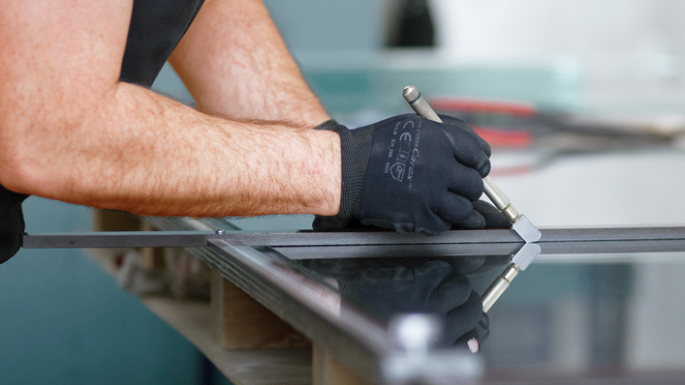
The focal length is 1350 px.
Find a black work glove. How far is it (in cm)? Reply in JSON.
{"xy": [411, 176], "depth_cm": 99.7}
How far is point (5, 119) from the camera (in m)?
0.893
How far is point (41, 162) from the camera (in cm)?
90.7
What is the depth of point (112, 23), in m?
0.911
